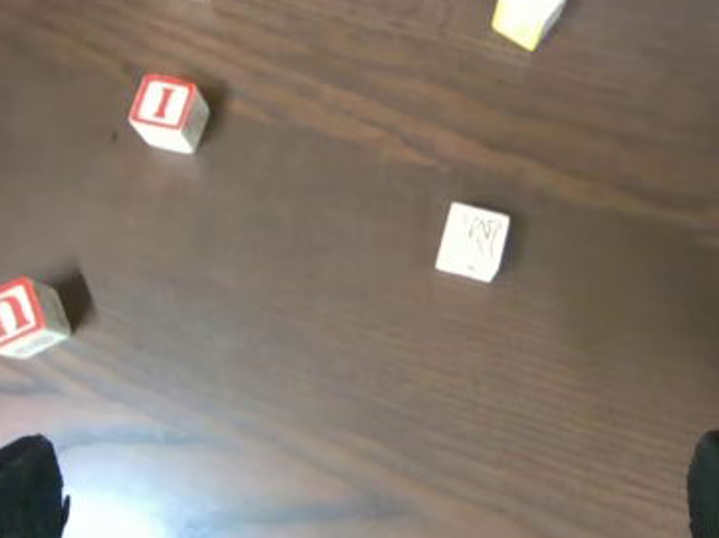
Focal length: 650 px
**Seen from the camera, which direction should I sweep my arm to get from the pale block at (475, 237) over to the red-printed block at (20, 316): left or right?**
left

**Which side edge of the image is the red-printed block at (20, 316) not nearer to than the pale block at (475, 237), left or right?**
right

